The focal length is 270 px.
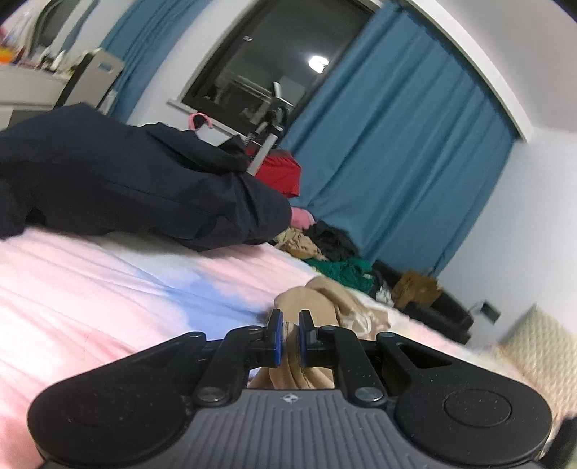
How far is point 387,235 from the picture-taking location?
1.862m

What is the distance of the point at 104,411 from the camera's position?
0.044 metres

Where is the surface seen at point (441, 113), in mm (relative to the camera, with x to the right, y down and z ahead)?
(1148, -1067, 1624)

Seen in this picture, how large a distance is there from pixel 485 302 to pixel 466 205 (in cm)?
83.2

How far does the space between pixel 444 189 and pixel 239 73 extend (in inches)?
70.19

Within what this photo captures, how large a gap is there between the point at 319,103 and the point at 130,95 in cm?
133.8

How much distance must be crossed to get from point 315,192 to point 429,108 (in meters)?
1.121

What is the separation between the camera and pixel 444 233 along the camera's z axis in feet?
6.420

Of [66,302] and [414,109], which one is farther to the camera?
[414,109]

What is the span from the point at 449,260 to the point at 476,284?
1.203ft

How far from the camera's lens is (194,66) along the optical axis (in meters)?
1.506

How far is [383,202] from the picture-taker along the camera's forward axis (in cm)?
179.0

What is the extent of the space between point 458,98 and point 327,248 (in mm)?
1682

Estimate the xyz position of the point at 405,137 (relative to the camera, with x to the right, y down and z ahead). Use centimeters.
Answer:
(81.0, -81.6, 166.1)

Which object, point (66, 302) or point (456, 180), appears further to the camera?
point (456, 180)

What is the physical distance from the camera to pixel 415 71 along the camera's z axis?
149.6cm

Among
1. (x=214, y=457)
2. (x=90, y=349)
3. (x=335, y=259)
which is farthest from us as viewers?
(x=335, y=259)

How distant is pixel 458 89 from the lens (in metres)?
1.567

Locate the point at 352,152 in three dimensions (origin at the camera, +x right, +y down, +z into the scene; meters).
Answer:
(0.407, -0.674, 1.683)

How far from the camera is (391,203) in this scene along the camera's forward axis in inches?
70.18

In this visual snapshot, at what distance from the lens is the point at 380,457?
4.0 centimetres

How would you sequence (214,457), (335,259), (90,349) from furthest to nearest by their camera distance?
(335,259), (90,349), (214,457)

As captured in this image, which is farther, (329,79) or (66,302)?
(329,79)
